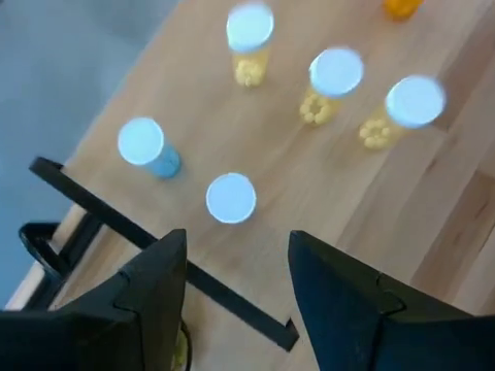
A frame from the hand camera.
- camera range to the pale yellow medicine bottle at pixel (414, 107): 7 inches
